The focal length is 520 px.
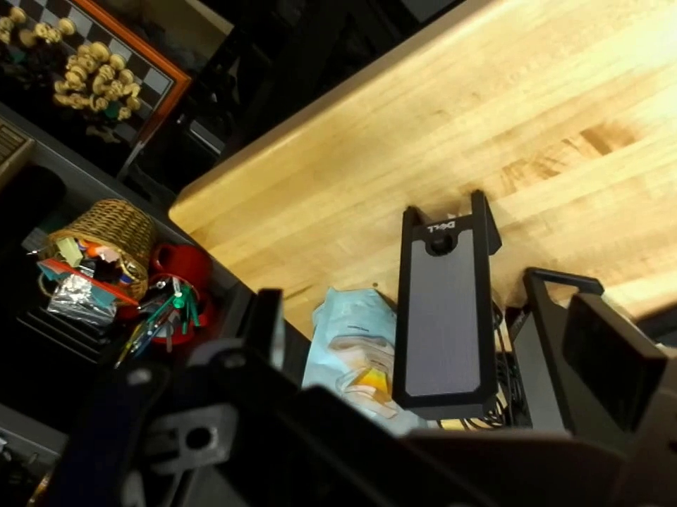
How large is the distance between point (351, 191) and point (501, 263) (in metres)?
0.145

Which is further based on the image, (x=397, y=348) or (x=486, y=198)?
(x=486, y=198)

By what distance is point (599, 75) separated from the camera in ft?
1.056

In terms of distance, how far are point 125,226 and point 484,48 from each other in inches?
28.30

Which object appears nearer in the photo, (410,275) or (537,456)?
(537,456)

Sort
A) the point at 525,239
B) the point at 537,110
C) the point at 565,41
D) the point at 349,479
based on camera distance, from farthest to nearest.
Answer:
the point at 525,239 → the point at 537,110 → the point at 565,41 → the point at 349,479

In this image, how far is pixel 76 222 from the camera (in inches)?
34.16

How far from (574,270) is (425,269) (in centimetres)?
15.6

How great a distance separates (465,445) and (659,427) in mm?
33

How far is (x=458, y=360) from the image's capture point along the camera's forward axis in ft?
1.030

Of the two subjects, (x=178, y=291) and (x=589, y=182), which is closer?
(x=589, y=182)

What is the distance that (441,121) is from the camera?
36.4 cm

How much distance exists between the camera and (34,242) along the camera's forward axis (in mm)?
918

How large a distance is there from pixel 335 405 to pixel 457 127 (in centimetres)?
30.8

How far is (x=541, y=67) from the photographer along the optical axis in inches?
12.80

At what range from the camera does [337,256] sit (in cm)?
48.1

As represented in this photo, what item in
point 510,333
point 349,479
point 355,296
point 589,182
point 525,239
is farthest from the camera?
point 355,296

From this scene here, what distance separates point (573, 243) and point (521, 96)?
0.468 ft

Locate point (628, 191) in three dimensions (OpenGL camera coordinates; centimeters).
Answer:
(21.0, 4.5, -37.6)

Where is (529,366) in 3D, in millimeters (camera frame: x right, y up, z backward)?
(155, -92, -421)

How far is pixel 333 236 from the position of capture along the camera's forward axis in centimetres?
46.4

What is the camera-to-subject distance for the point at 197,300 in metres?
0.910

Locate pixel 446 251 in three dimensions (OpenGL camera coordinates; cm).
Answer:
(7.7, 0.1, -37.1)
